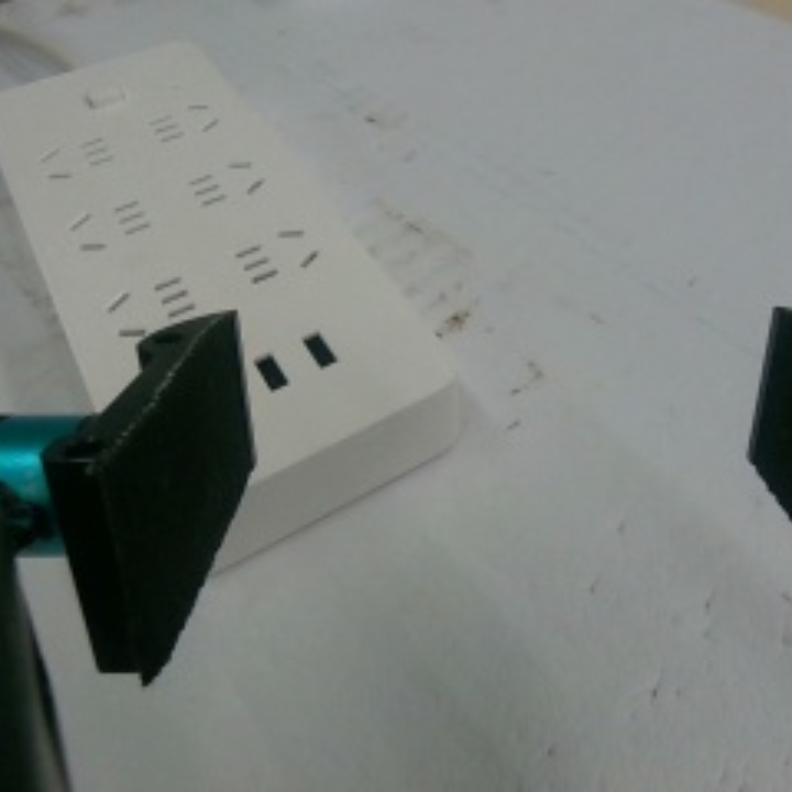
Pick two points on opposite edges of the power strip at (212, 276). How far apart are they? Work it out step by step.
Physical span: about 9.2 cm
Edges: (85, 375), (322, 192)
Span in pixels = sqrt((322 - 85)^2 + (375 - 192)^2) = 299 px
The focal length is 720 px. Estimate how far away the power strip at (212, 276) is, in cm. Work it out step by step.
Depth = focal length * physical span / span in pixels = 720 * 9.2 / 299 = 22.2 cm
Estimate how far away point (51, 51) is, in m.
0.340
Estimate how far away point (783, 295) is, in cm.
24.0
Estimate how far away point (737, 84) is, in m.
0.323
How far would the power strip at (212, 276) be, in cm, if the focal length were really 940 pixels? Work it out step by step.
Depth = focal length * physical span / span in pixels = 940 * 9.2 / 299 = 28.9 cm
